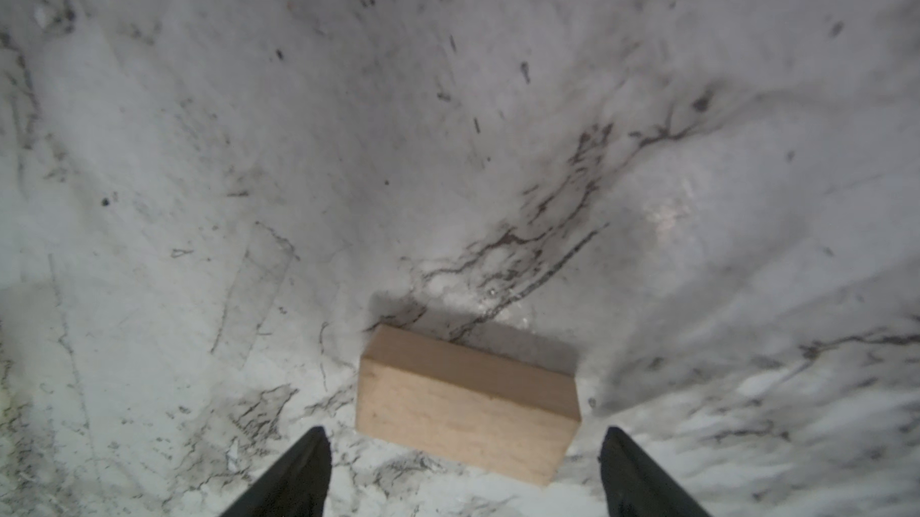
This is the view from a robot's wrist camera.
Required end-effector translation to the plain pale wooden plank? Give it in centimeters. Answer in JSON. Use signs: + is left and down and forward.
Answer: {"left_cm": -0.2, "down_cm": -1.4, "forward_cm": 0.1}
